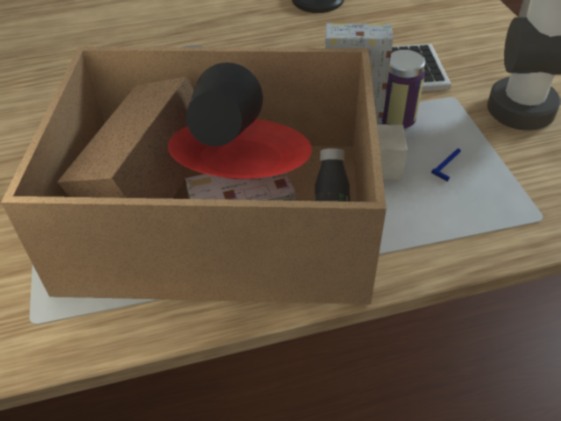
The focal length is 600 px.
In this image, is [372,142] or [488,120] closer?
[372,142]

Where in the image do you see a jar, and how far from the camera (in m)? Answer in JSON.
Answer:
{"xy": [403, 88], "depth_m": 0.898}

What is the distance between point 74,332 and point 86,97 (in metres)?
0.329

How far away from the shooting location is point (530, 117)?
3.072ft

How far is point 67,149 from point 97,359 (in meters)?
0.271

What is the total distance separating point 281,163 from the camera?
73.8 cm

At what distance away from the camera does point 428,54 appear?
42.64 inches

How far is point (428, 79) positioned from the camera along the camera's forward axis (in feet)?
3.383

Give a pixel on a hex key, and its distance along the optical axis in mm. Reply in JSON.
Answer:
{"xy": [443, 164], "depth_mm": 894}

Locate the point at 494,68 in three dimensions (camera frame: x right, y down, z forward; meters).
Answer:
(0.385, -0.254, 1.079)

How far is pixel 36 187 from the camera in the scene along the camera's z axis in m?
0.688

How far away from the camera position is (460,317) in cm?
144.7

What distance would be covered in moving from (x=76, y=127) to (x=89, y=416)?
0.750 meters

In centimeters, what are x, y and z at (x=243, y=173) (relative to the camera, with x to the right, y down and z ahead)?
(-4.4, -4.4, 71.6)

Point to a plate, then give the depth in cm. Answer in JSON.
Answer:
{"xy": [244, 152], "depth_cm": 76.6}

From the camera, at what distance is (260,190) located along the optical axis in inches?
30.05

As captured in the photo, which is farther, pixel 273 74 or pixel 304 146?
pixel 273 74

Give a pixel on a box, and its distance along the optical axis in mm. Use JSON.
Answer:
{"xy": [135, 146], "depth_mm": 705}

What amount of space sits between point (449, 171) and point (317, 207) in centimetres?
35.6

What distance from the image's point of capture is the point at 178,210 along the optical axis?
0.625m

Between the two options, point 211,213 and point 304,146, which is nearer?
point 211,213
